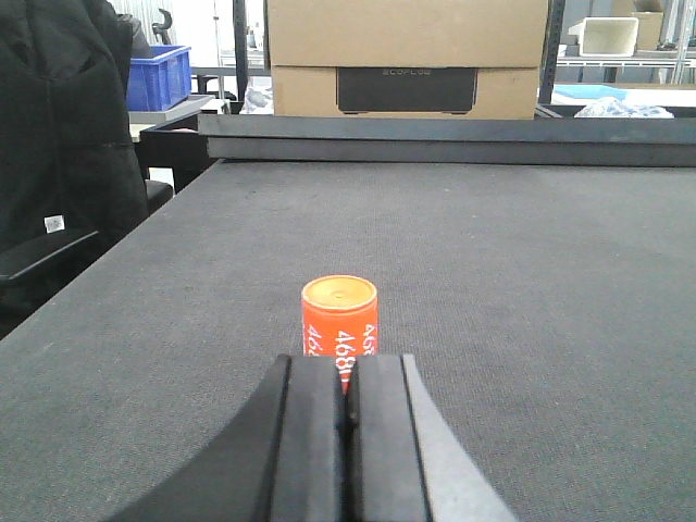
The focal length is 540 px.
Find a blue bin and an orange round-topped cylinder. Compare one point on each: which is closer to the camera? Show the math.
Blue bin: pixel (160, 78), depth ~ 149.0 cm
Orange round-topped cylinder: pixel (339, 303), depth ~ 30.6 cm
Compare the depths: 30.6 < 149.0
Closer to the camera: orange round-topped cylinder
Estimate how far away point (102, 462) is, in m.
0.30
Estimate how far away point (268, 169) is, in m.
0.91
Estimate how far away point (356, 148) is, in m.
0.93
